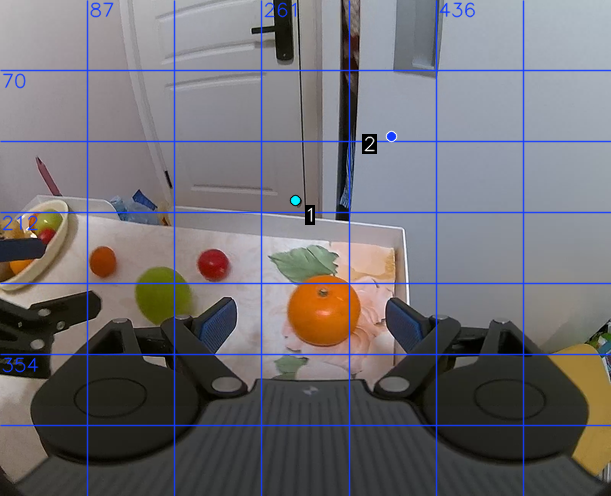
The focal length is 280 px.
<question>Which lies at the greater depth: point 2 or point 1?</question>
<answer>Point 1.</answer>
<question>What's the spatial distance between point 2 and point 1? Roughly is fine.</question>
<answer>110 cm.</answer>
